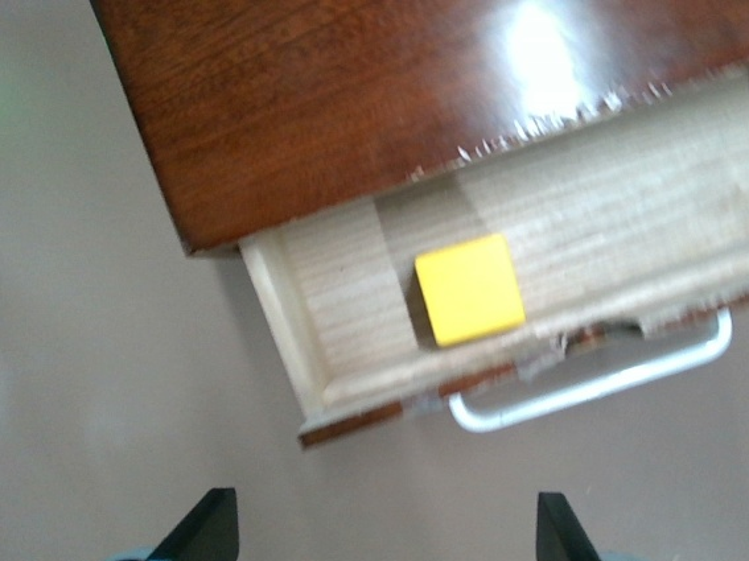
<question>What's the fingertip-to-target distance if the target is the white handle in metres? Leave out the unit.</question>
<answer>0.208</answer>
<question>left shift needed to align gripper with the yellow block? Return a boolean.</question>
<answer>False</answer>
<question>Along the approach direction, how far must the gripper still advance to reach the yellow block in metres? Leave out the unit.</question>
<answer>0.114</answer>
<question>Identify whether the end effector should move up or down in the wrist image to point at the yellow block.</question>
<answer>up</answer>
